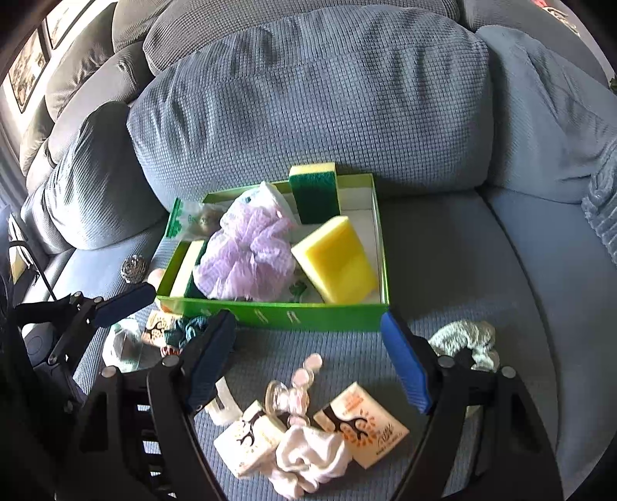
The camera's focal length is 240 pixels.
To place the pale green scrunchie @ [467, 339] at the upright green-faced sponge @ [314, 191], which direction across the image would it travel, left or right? left
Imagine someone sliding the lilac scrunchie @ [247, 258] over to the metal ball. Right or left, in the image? left
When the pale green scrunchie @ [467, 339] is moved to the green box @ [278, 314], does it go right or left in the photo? left
